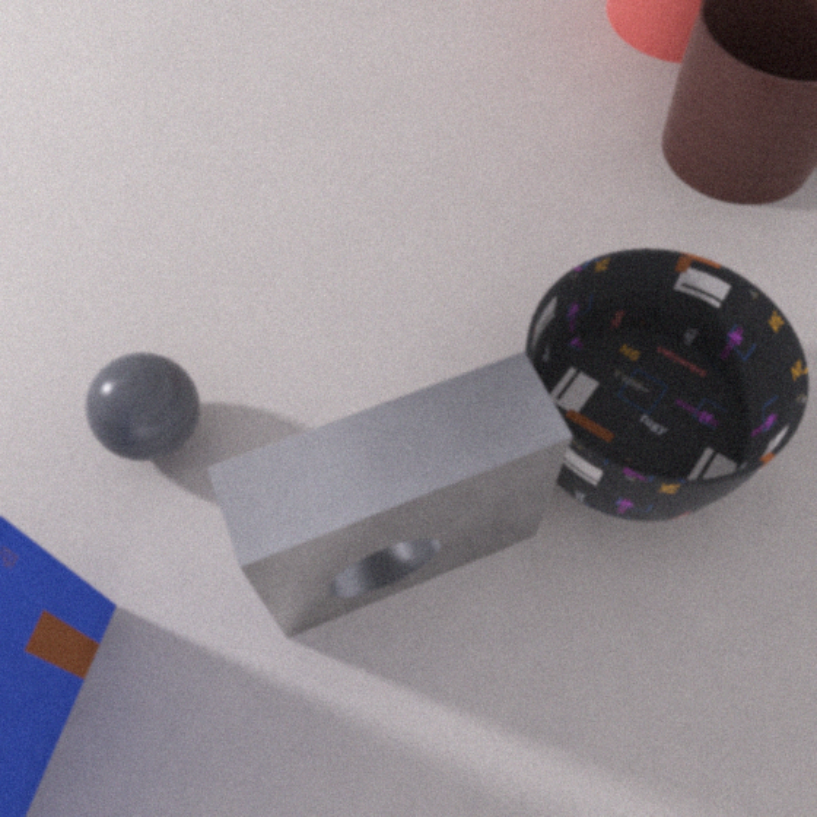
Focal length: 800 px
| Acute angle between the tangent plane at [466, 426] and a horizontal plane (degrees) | 0 degrees |
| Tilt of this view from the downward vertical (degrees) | 28 degrees |
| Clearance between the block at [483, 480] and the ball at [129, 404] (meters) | 0.048 m |
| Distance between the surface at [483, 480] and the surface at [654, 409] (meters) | 0.117 m |
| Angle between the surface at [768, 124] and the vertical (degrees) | 1 degree |
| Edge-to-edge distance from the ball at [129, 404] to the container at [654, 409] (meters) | 0.117 m |
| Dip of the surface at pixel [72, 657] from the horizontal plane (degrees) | 90 degrees |
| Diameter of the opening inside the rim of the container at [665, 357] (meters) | 0.089 m |
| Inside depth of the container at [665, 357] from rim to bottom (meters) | 0.042 m |
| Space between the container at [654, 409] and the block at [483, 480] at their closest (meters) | 0.009 m |
